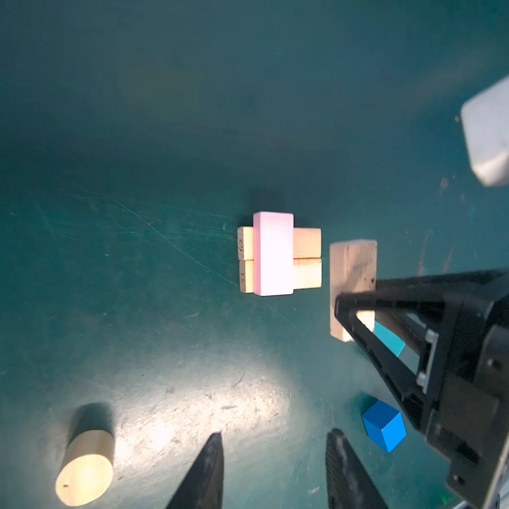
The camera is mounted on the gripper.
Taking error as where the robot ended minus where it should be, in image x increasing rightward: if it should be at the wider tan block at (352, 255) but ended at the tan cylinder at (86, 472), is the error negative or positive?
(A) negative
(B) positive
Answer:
A
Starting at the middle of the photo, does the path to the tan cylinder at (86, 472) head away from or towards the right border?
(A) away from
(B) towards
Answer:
A
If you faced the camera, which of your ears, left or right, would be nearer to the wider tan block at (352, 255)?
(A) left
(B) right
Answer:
A
